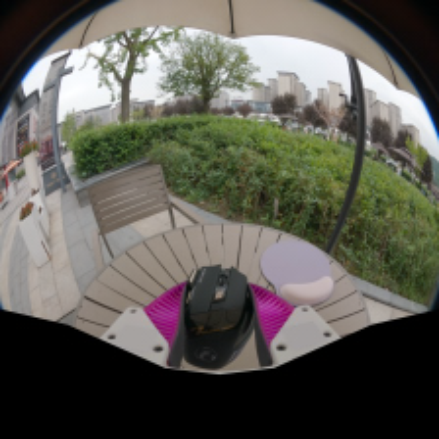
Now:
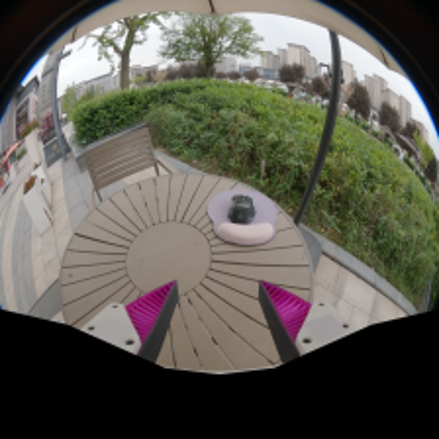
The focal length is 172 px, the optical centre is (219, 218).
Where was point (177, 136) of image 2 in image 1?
[182, 175]
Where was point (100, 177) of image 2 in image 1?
[107, 219]
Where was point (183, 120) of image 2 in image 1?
[189, 158]
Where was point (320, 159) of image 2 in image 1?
[350, 197]
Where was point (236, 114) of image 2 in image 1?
[244, 151]
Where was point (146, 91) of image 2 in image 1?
[147, 125]
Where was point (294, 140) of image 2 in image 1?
[308, 176]
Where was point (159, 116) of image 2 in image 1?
[163, 153]
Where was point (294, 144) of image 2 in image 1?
[309, 180]
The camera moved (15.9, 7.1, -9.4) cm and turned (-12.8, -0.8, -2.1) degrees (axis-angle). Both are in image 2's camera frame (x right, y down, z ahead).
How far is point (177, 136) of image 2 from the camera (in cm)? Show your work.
In image 1: (182, 175)
Lens distortion: too large to triangulate
Estimated depth ≈ 226.1 cm
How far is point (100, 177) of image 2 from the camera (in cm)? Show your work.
In image 1: (107, 219)
Lens distortion: too large to triangulate
Estimated depth ≈ 90.6 cm
